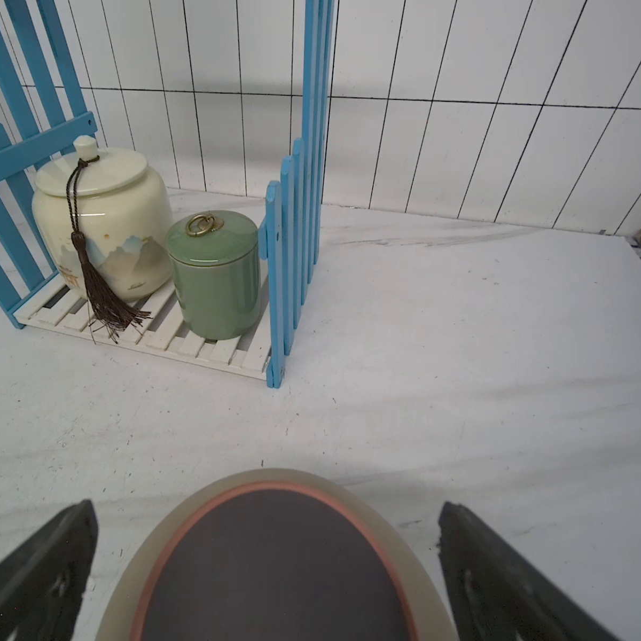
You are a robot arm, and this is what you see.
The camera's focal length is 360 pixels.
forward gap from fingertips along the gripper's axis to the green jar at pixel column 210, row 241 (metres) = 0.22
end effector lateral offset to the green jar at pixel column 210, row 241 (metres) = left 0.05
